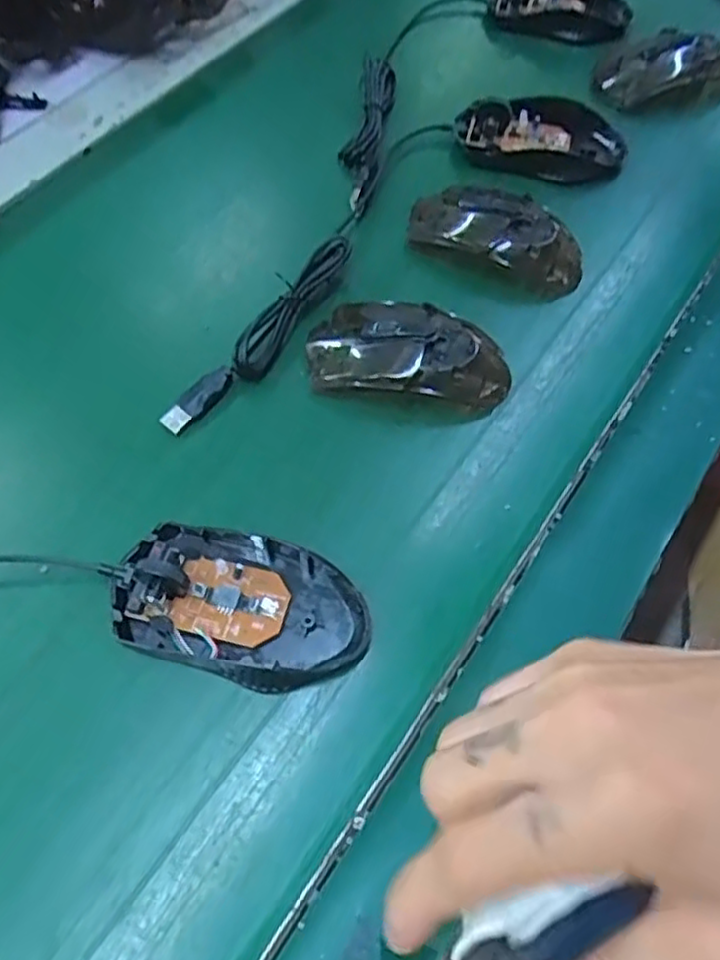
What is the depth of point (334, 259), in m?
0.428
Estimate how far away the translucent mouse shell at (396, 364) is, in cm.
38.0
